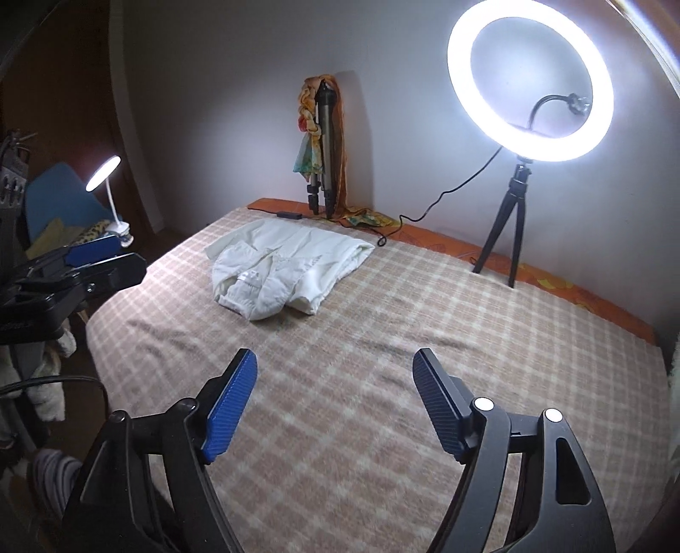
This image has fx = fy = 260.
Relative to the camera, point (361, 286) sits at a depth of 41.8cm.
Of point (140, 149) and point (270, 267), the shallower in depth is point (270, 267).
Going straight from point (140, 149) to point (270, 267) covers 158.9cm.
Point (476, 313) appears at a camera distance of 34.9cm.
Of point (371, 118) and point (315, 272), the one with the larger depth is point (371, 118).
